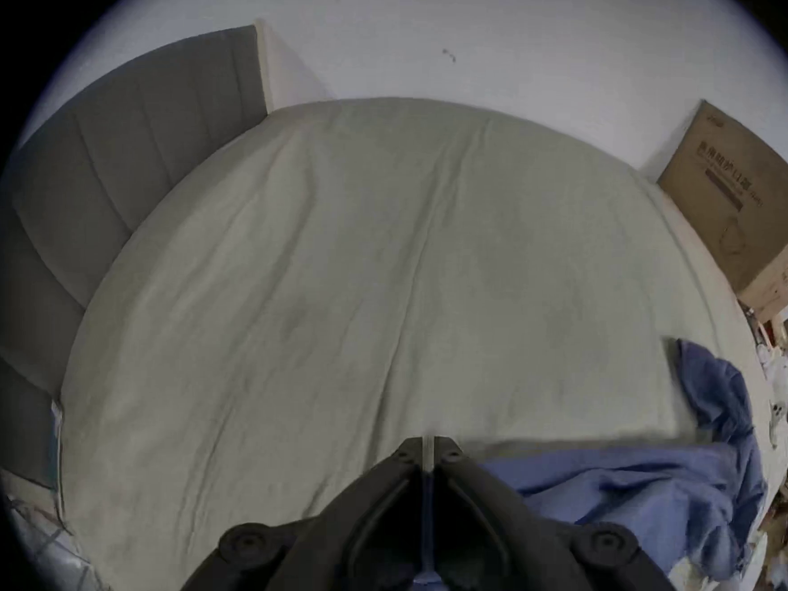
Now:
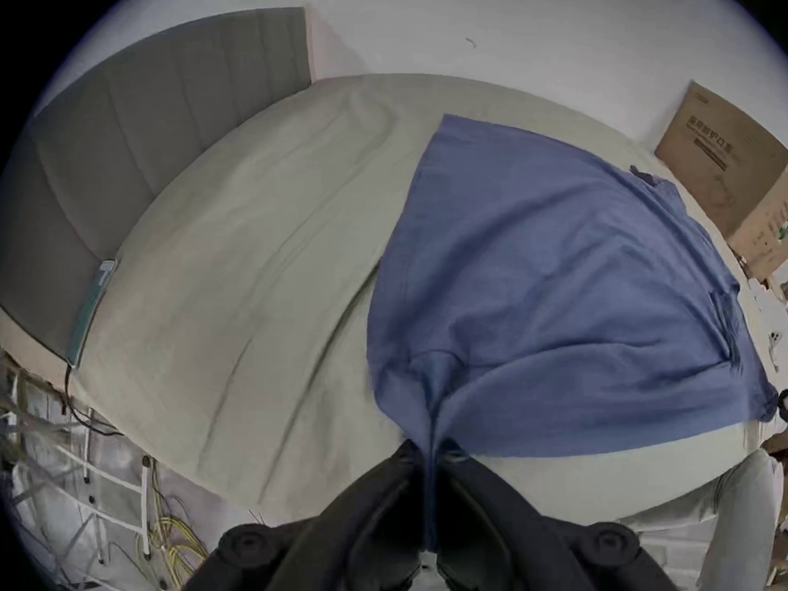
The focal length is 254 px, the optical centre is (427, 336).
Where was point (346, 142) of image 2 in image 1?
[233, 285]
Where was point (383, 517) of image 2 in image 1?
on the gripper
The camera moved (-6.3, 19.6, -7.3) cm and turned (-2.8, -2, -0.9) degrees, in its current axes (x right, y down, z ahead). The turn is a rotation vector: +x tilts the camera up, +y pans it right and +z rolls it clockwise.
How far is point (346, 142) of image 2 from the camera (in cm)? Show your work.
In image 1: (233, 285)
Lens distortion: too large to triangulate
Estimated depth ≈ 26.1 cm
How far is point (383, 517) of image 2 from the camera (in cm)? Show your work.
In image 1: it moves with the camera, so can't triangulate
Estimated depth ≈ 6.1 cm
